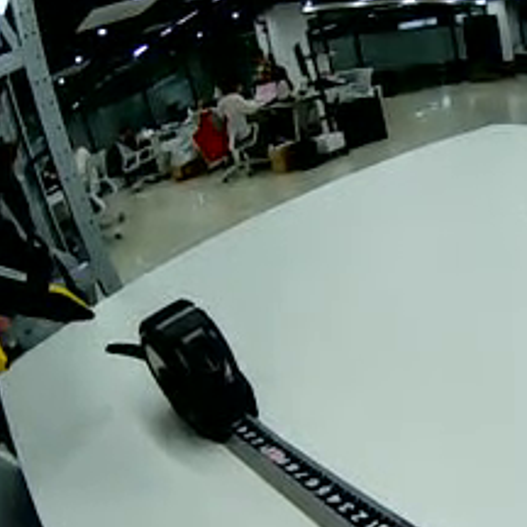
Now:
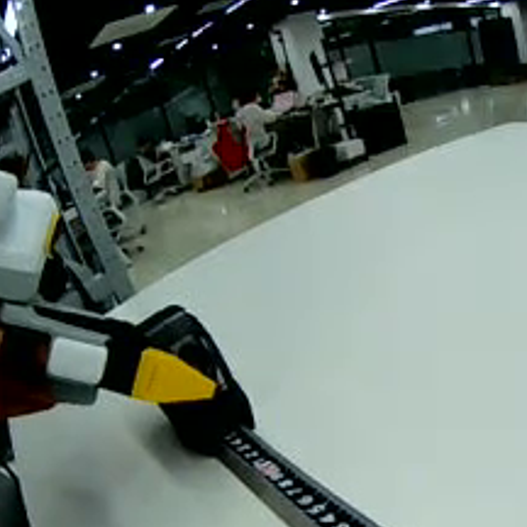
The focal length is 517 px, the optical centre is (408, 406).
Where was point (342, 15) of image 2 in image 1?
[328, 8]
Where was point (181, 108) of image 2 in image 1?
[163, 96]
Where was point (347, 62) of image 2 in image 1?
[331, 54]
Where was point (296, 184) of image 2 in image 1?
[275, 175]
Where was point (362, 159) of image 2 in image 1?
[342, 153]
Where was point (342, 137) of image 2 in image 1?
[323, 130]
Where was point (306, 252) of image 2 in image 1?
[297, 248]
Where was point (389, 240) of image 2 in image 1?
[378, 239]
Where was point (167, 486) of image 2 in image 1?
[174, 469]
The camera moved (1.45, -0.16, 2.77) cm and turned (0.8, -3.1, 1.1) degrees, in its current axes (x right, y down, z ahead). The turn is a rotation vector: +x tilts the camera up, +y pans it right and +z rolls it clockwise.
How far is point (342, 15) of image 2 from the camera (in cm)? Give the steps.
Same point in image 1: (328, 8)
Lens distortion: too large to triangulate
Depth ≈ 496.0 cm
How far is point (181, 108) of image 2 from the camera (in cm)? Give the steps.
Same point in image 1: (163, 96)
Lens distortion: too large to triangulate
Depth ≈ 512.6 cm
